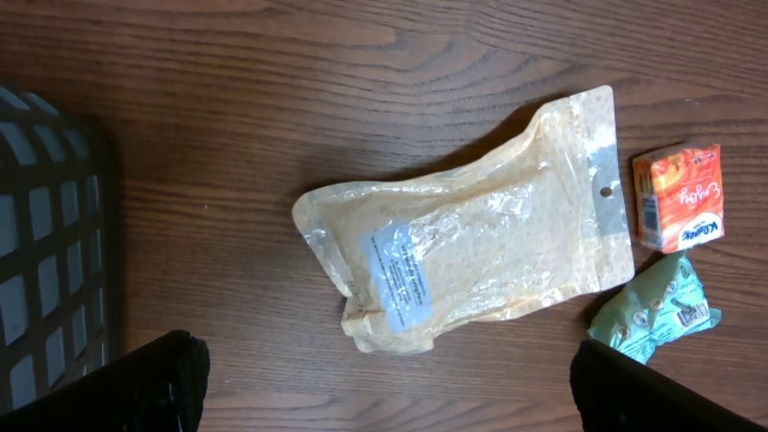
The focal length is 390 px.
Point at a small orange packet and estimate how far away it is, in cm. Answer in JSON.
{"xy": [678, 175], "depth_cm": 28.0}
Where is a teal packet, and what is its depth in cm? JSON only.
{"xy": [660, 311], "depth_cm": 29.8}
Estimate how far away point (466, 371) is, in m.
0.330
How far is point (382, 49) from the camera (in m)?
0.262
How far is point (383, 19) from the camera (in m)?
0.258
